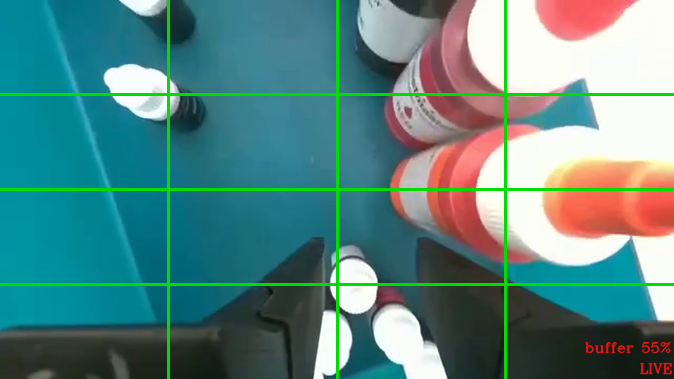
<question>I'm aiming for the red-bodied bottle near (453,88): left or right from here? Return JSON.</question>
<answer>{"answer": "right"}</answer>
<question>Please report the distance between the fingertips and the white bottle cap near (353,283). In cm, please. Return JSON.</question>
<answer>{"answer_cm": 1.6}</answer>
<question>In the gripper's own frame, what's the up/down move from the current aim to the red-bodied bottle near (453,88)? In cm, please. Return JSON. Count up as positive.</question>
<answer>{"up_cm": 5.0}</answer>
